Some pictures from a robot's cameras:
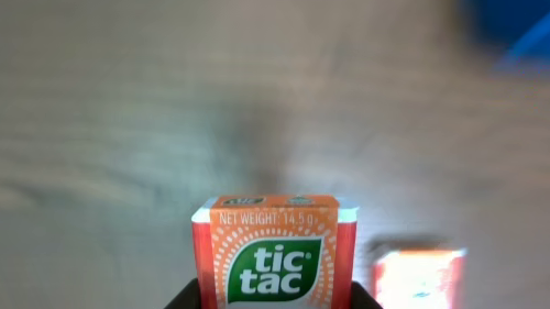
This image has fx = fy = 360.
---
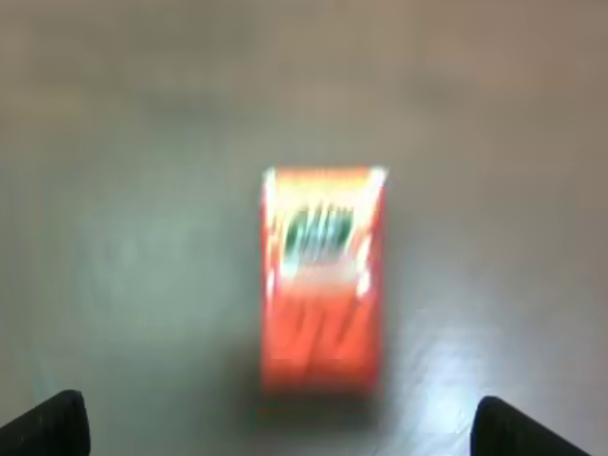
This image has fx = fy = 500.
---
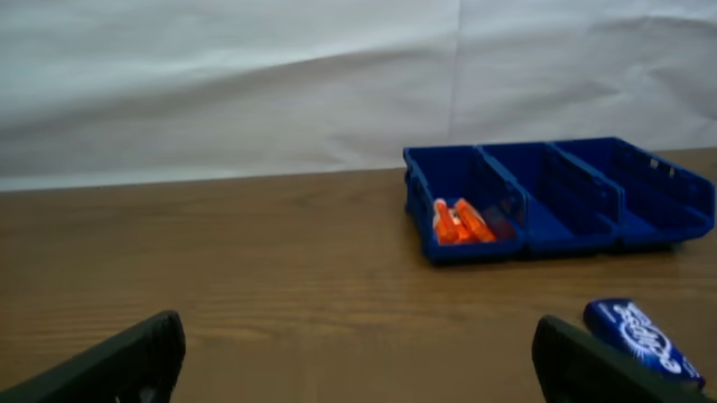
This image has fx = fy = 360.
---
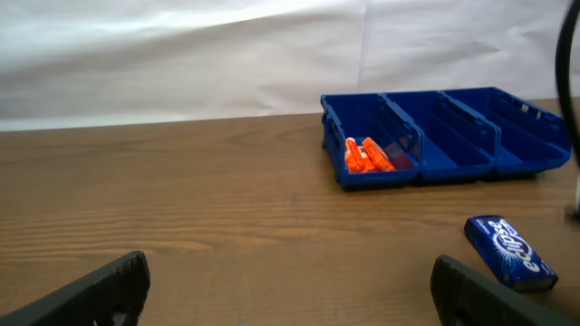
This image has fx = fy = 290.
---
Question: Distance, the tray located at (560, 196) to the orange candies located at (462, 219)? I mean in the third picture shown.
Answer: Approx. 13.8 cm

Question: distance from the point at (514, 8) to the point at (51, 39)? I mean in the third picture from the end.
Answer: Approx. 16.8 cm

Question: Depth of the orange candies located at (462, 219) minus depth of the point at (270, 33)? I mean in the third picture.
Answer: Approx. -8.8 cm

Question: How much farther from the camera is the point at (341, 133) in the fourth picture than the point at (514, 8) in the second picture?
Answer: 17.8 cm

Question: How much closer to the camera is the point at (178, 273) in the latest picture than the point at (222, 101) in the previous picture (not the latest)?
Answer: 26.5 cm

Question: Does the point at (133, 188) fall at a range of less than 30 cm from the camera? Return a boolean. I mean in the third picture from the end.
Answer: True

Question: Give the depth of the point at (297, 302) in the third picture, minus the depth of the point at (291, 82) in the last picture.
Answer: -22.5 cm

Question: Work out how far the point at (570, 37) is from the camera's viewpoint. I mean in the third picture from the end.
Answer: Approx. 18.3 cm

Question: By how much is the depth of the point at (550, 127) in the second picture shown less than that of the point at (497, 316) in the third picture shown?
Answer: 15.1 cm

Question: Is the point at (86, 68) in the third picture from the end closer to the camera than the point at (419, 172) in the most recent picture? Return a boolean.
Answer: True

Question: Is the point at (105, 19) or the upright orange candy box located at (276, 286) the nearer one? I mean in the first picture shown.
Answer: The upright orange candy box located at (276, 286)

